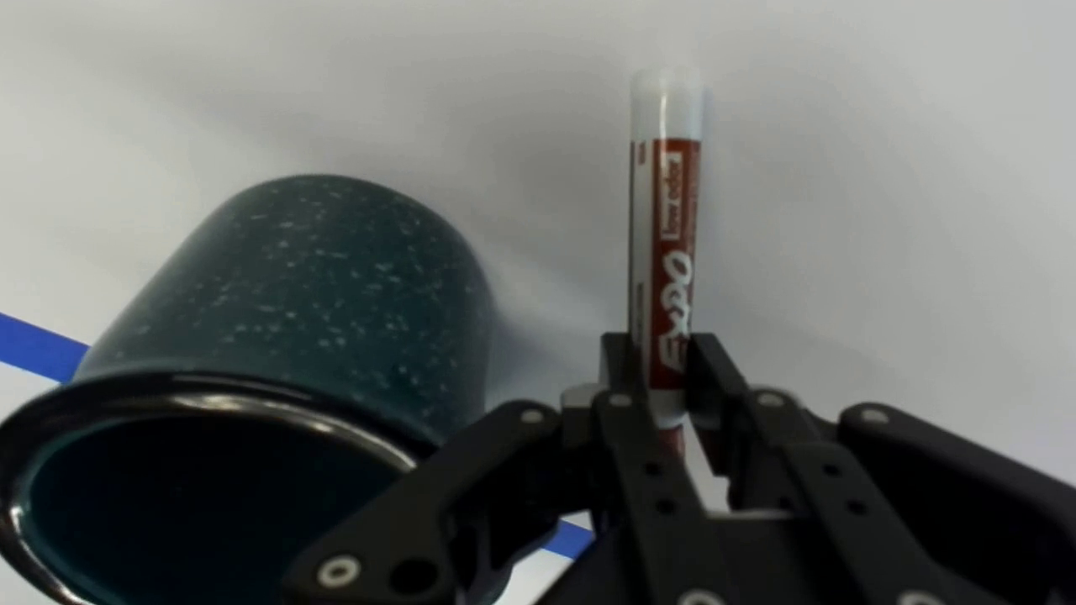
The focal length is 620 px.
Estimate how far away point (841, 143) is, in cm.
17.6
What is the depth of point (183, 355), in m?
0.106
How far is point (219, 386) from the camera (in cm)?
10.3
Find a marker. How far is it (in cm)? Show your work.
Position in the image: (667, 86)
Edges: (630, 260), (694, 261)
Span in the image = √((694 − 630)² + (261 − 260)²) = 64 px
Real span ≈ 1.8 cm
Depth = focal length × real span ÷ span in the image = 620 × 1.8 ÷ 64 = 17.4 cm
